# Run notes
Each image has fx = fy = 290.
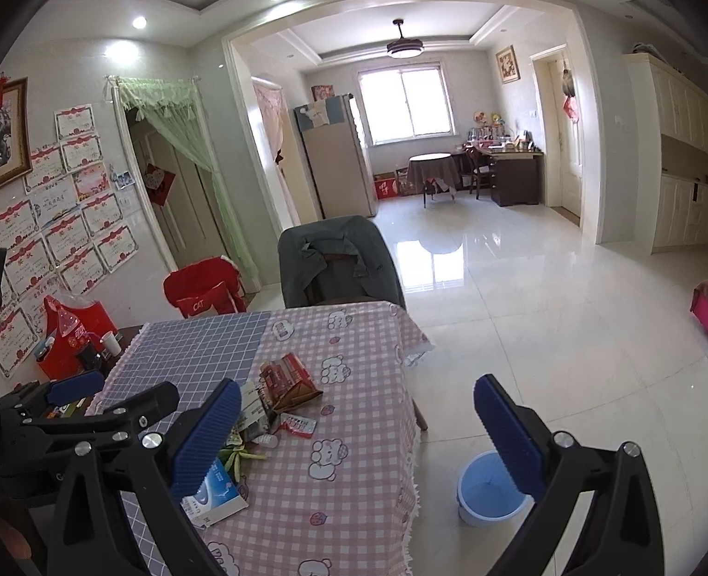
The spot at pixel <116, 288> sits 3.7 feet from the camera.
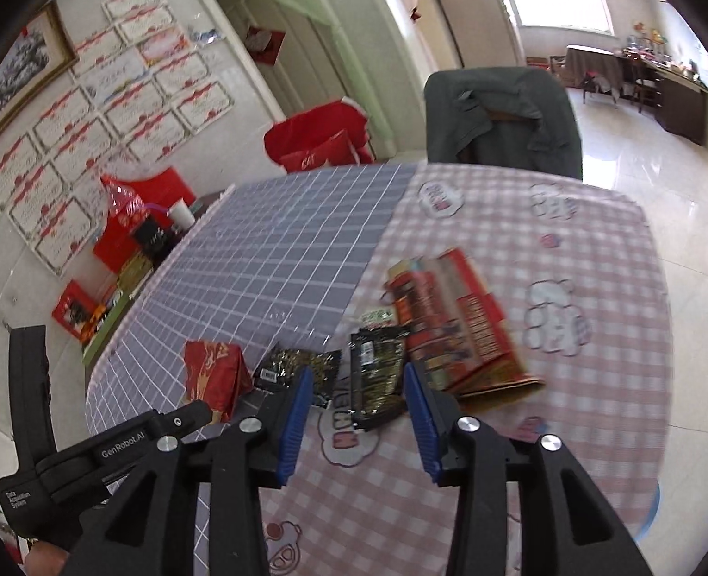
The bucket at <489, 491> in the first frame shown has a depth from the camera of 2.4 feet.
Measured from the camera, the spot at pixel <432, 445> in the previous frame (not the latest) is 3.4 feet away.
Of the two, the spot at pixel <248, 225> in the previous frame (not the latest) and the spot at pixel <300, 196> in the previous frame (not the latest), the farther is the spot at pixel <300, 196> in the previous frame (not the latest).
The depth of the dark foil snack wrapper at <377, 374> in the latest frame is 0.7 feet.
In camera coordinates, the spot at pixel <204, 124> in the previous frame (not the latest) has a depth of 6.3 feet.
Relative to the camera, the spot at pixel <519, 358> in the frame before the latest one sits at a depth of 4.3 feet.
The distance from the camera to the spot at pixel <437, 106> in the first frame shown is 13.3 feet.
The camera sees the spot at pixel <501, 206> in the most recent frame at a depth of 1.0 feet.
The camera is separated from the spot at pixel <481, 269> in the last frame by 0.9 feet.
